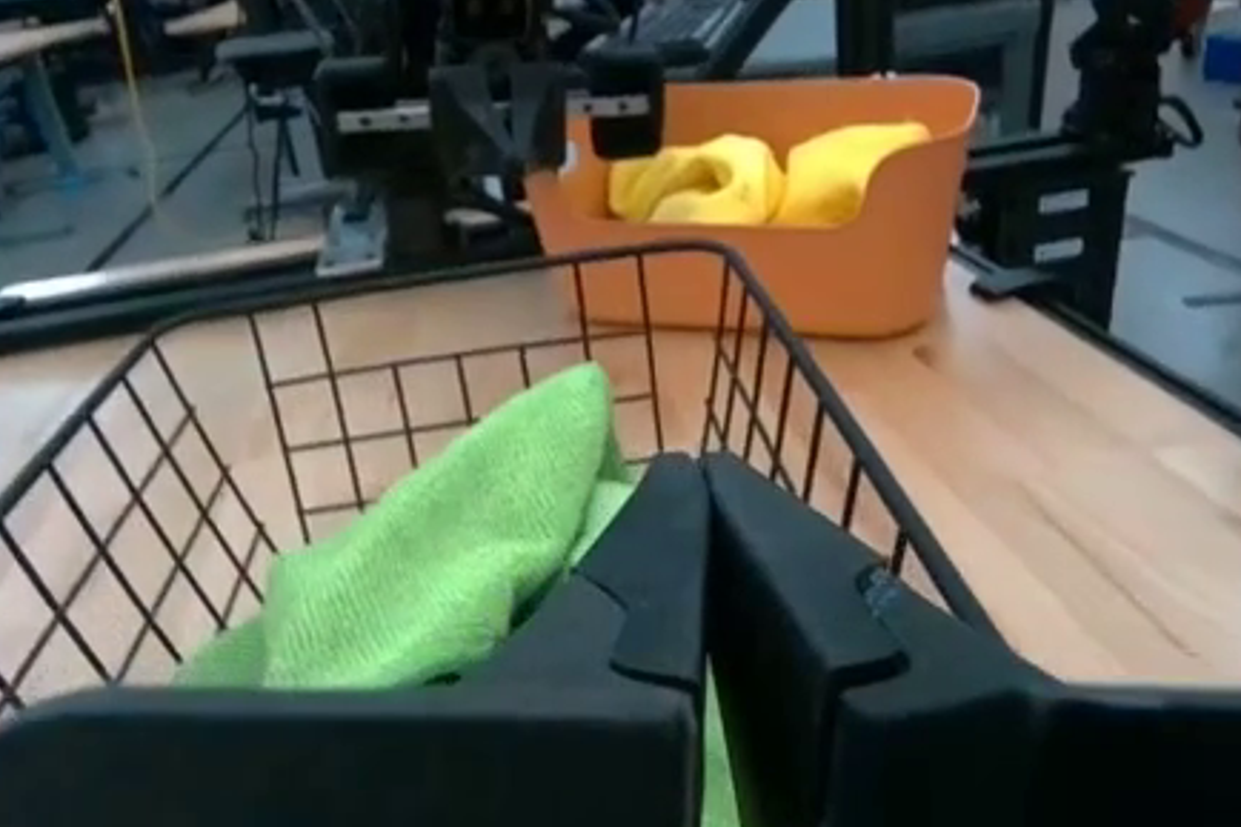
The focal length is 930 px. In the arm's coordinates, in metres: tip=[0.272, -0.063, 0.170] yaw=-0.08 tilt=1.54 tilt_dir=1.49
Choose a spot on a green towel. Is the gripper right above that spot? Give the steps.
Green towel: at (396, 599)
Spot straight below the gripper: below the image
Offset right in the image ≈ -0.077 m
Offset up in the image ≈ 0.101 m
Image right, in the arm's axes = (cos(yaw), sin(yaw)) = (cos(-0.08), sin(-0.08)) = (0.997, -0.080)
Image up, in the arm's axes = (-sin(yaw), cos(yaw)) = (0.080, 0.997)
Move = offset right × image right + offset up × image up = -0.077 × (0.997, -0.080) + 0.101 × (0.080, 0.997) = (-0.069, 0.107) m
Goal = tip + move = (0.272, -0.063) + (-0.069, 0.107) = (0.203, 0.044) m
Distance to move = √((-0.069)² + 0.107²) = 0.127 m
Lined up (within 0.02 m)? 0.127 ≥ 0.02, so no
